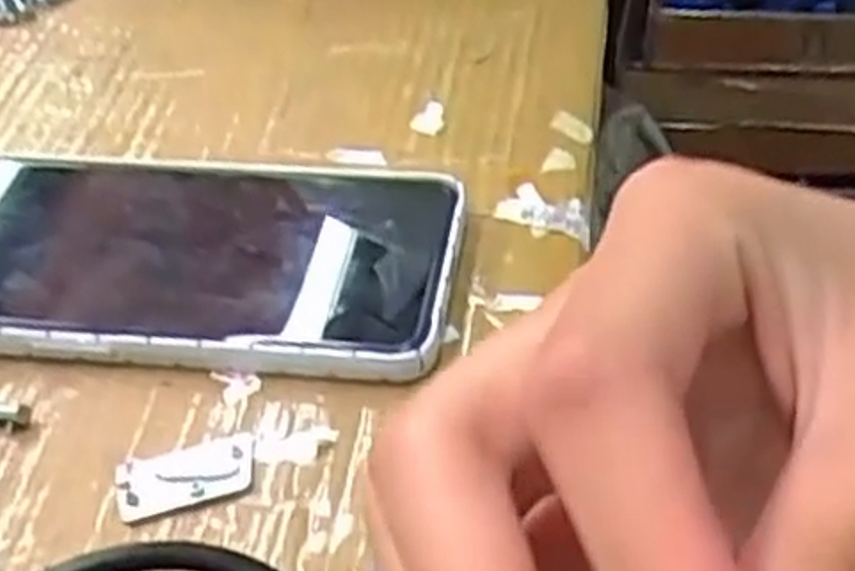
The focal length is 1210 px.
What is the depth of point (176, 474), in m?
0.307
